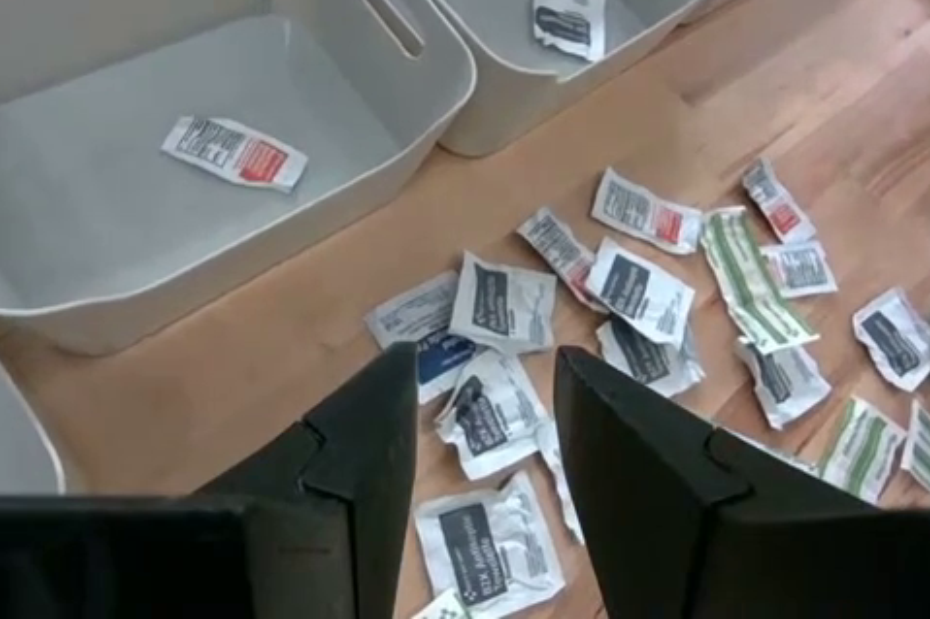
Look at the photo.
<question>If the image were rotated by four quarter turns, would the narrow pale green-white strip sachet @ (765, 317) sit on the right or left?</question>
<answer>Right</answer>
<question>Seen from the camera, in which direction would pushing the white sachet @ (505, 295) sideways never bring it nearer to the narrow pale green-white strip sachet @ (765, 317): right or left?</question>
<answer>Left</answer>
